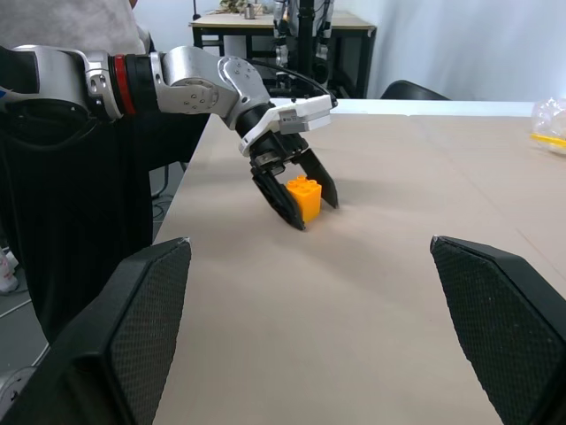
1. What's the span of the yellow-orange studded plastic cube along its longest direction? Report lengths in millimeters.
The longest visible dimension of the yellow-orange studded plastic cube is 46mm.
2. Work out how far the yellow-orange studded plastic cube is from the camera's viewpoint. Report lengths in millimeters.
The picture puts the yellow-orange studded plastic cube at a depth of 353mm.
